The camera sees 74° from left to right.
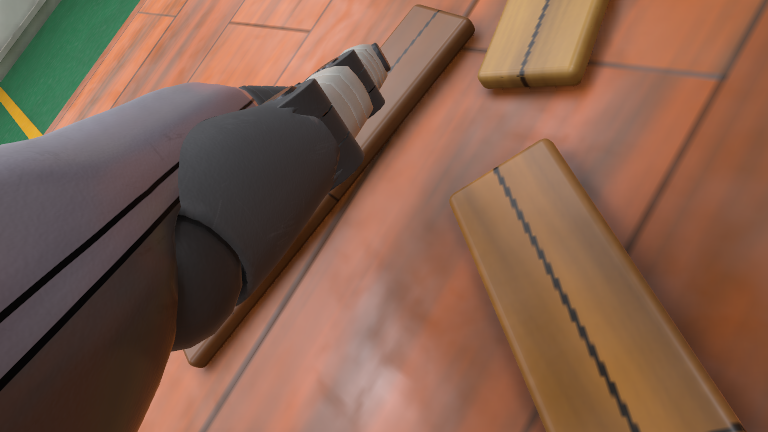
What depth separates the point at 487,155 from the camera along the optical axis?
0.766 feet

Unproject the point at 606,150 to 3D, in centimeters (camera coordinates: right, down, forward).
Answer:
(8.8, -2.6, 20.1)

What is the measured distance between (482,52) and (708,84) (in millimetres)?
109

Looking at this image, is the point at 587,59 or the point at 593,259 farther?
the point at 587,59

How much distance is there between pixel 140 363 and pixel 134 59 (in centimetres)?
62.6

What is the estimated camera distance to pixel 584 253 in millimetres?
176

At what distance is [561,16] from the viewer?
231 millimetres

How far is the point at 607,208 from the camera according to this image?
0.623 ft

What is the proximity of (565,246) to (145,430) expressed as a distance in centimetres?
24.9

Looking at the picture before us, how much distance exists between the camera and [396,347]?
0.215 m

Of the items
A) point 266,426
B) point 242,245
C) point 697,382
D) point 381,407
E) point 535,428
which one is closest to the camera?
point 242,245

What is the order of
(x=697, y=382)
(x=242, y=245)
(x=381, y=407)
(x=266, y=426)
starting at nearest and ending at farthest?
1. (x=242, y=245)
2. (x=697, y=382)
3. (x=381, y=407)
4. (x=266, y=426)

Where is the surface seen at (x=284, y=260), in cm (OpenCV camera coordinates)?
(-5.4, 2.4, 27.4)

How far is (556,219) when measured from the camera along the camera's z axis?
18.8cm

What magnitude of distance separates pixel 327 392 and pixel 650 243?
0.474 ft

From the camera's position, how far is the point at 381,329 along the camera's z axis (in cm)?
22.4

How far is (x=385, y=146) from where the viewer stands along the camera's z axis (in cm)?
27.6

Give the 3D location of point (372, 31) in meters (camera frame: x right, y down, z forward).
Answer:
(-0.008, -0.121, 0.333)

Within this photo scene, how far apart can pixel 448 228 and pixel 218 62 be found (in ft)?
1.047

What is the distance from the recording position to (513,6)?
251 mm

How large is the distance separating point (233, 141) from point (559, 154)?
0.149 meters

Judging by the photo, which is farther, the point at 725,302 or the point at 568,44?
the point at 568,44

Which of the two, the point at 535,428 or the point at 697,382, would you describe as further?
the point at 535,428
